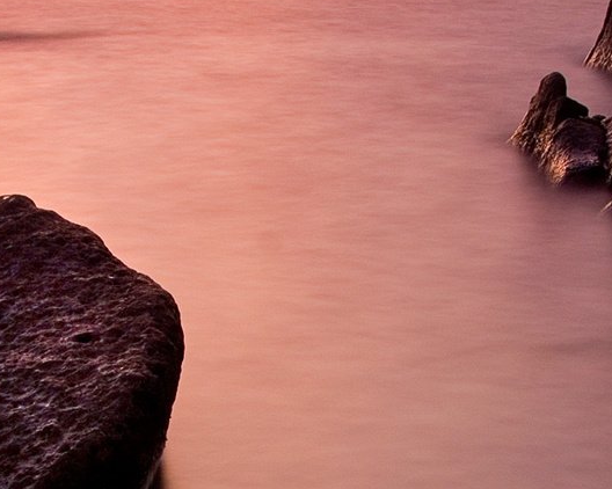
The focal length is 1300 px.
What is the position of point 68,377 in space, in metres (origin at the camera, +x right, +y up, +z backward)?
(-0.69, -0.39, -3.79)

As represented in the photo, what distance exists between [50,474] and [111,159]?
837 cm

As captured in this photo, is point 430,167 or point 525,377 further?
point 430,167

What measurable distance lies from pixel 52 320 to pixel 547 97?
7.86 meters

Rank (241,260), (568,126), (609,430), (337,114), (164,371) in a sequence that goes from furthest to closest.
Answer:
(337,114) → (568,126) → (241,260) → (609,430) → (164,371)

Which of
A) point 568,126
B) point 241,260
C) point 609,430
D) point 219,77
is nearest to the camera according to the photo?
point 609,430

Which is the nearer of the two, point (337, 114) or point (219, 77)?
point (337, 114)

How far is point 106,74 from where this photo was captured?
60.9 feet

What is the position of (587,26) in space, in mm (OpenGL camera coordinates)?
(5630, 4349, -26611)

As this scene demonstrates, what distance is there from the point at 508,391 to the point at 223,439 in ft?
4.21

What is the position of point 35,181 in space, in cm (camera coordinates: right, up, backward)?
(-224, 52, -1088)

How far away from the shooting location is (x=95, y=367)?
3800 mm

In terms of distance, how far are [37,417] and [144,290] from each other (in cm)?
64

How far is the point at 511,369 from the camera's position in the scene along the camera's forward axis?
565 cm

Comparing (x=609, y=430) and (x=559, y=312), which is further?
(x=559, y=312)

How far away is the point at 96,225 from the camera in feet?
29.8

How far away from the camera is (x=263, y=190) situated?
396 inches

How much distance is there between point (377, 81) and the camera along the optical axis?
688 inches

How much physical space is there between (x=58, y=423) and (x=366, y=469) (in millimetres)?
1253

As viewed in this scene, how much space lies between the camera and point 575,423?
4957mm

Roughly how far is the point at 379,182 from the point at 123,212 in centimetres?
210

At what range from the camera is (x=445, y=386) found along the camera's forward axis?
5.42 meters

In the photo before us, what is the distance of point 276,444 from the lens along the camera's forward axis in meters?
4.73
